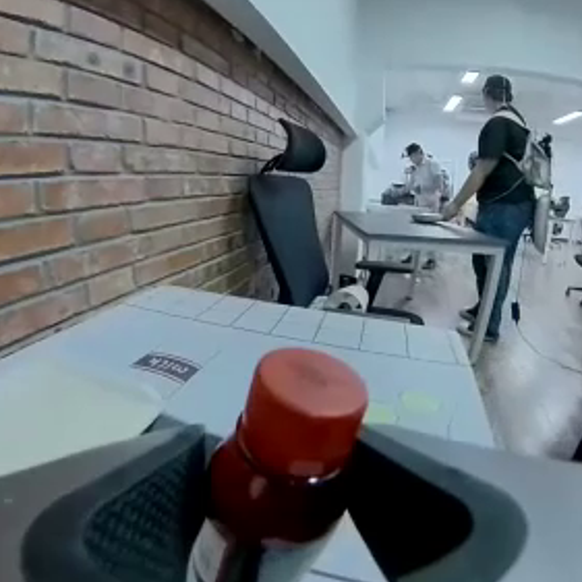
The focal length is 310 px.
For a two-finger grasp, how wide is the red cap? Reply in plain English. Answer: 3.4 cm
Can you tell how far the small dark-red bottle is from the camera? Reply in plain English. Answer: Depth: 8.5 cm.
I'd like to know the distance between the small dark-red bottle at x=276, y=498 and the red cap at x=305, y=409. Reply in plain English. Answer: ~3.4 cm
